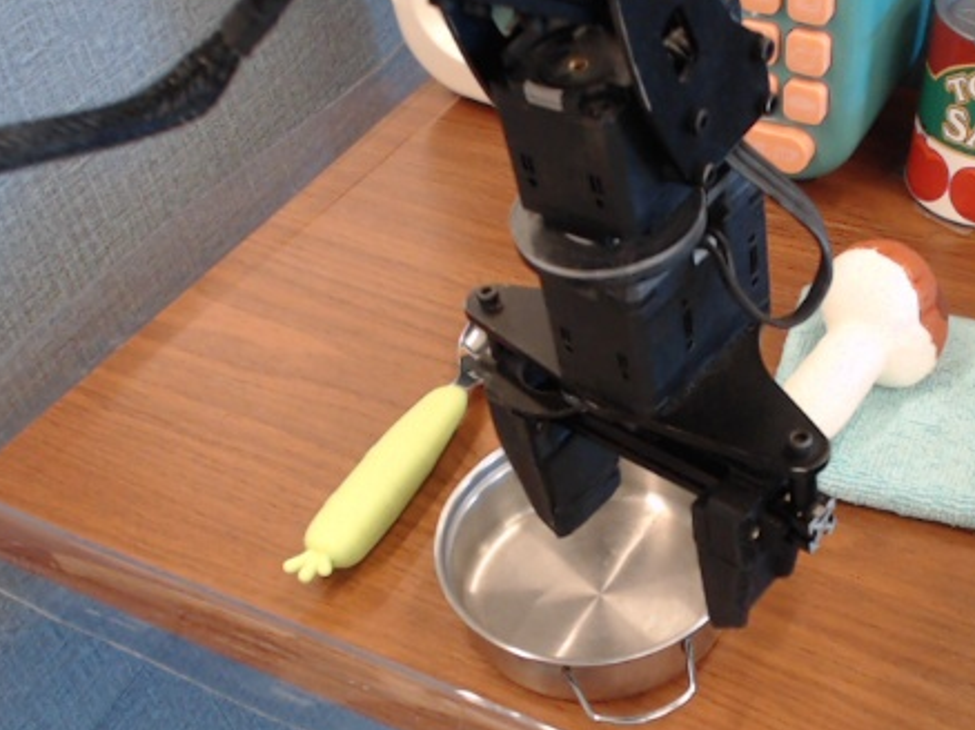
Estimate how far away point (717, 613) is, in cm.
32.7
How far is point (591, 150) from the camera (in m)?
0.25
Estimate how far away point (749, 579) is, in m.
0.31
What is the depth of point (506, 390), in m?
0.33
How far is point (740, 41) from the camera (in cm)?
25.2
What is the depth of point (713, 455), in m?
0.31
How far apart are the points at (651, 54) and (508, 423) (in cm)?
12.4
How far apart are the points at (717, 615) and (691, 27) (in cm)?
14.5
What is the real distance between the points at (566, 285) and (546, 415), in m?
0.07
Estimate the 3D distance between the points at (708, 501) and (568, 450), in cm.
5.8
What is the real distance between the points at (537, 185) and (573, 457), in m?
0.10
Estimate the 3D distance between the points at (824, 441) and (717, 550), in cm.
3.8
